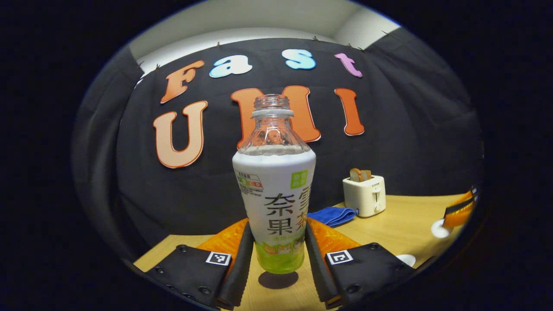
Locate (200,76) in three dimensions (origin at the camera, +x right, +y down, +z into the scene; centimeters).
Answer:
(-39.1, -48.7, 51.4)

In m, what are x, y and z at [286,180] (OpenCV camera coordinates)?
(0.006, 0.014, 0.079)

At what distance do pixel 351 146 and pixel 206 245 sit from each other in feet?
2.254

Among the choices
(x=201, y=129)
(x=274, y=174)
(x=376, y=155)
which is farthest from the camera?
(x=376, y=155)

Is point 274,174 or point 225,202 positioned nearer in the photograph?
point 274,174

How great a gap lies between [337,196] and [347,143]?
0.963 ft

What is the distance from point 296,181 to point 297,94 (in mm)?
594

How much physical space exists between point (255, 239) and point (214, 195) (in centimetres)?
46.4

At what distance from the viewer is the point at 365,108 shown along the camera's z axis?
61.4 cm

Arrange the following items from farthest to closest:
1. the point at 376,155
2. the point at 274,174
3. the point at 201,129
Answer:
the point at 376,155 → the point at 201,129 → the point at 274,174

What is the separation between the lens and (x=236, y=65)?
21.36 inches

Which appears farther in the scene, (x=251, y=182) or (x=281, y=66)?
(x=281, y=66)

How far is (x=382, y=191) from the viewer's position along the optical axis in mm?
382

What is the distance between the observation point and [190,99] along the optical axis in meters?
0.496

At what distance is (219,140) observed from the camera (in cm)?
50.6

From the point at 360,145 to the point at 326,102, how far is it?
299 millimetres

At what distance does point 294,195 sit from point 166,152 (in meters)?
0.626

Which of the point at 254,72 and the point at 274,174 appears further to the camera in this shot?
the point at 254,72

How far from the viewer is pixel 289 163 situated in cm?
7.7

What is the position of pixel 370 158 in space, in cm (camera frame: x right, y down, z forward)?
(48.6, -0.3, 59.5)

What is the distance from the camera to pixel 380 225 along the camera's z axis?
0.306 metres

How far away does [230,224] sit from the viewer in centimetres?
50.8

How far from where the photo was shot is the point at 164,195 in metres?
0.454
